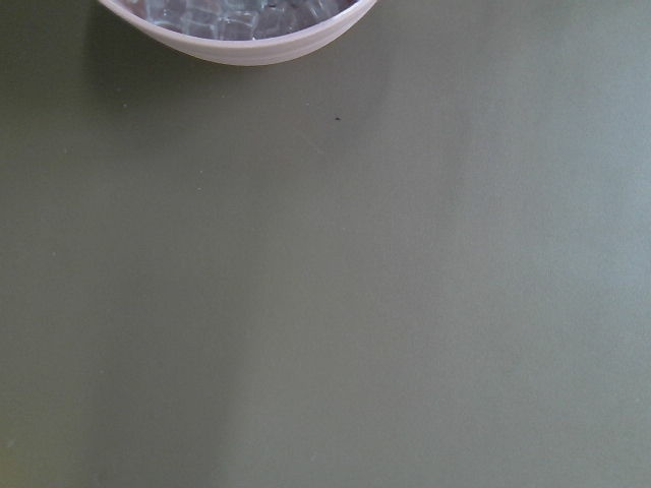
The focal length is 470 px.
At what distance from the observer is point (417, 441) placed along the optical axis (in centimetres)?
32.2

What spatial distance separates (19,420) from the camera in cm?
31.1

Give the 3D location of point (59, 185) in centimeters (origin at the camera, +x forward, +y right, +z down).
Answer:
(31.7, -18.0, -3.8)

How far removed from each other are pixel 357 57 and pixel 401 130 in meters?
0.06

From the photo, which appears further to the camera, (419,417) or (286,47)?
(419,417)

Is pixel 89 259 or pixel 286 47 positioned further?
pixel 89 259

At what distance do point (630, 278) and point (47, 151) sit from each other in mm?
413

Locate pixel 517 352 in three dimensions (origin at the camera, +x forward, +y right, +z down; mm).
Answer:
(327, 132, 76)

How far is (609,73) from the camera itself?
13.22 inches

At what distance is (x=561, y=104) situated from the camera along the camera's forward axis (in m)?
0.33

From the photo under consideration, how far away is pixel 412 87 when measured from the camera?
33.0 centimetres

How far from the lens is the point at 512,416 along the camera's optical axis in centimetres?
32.5

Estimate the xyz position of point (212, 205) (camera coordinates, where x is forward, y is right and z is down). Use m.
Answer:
(0.321, -0.078, -0.025)

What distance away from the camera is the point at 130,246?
31.8 cm

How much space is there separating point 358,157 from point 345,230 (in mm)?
52

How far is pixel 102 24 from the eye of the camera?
1.055 ft

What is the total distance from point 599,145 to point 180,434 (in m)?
0.35

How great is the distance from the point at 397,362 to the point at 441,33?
0.765ft

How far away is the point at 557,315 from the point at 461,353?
2.89 inches

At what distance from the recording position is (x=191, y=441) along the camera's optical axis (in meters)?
0.32

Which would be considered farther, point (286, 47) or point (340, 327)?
point (340, 327)
